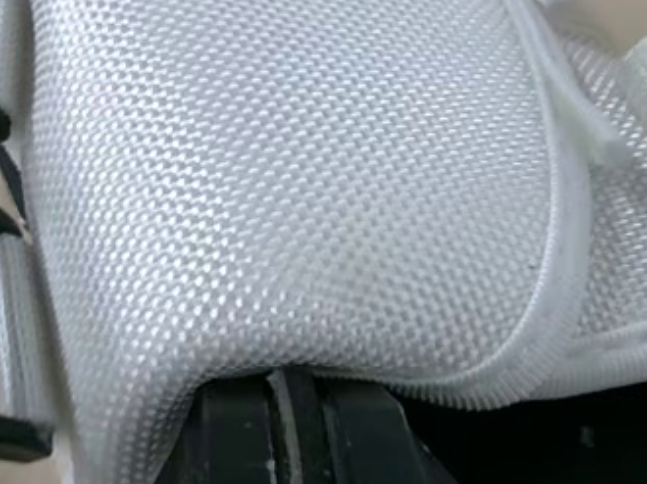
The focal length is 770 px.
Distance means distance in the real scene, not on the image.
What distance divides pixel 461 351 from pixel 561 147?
0.033 m

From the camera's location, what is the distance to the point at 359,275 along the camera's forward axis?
0.080 metres

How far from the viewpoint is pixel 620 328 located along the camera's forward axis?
104 mm

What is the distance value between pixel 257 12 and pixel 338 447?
5.8 centimetres

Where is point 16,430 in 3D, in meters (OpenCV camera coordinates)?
(-0.030, 0.018, 0.070)

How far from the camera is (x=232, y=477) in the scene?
0.201 feet

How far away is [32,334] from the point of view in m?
0.080

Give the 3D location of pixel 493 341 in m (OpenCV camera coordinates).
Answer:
(0.018, 0.011, 0.085)

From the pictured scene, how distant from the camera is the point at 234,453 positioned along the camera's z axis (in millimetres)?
63

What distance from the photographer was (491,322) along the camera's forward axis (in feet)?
0.280

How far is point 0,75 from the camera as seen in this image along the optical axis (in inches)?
4.03

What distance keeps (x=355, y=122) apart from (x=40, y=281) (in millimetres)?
41

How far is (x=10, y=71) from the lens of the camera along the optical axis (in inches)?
4.05

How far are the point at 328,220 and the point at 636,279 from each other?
0.162 feet

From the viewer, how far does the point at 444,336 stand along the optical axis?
0.082 meters

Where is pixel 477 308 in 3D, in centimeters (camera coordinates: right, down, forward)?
(1.6, 0.7, 8.5)
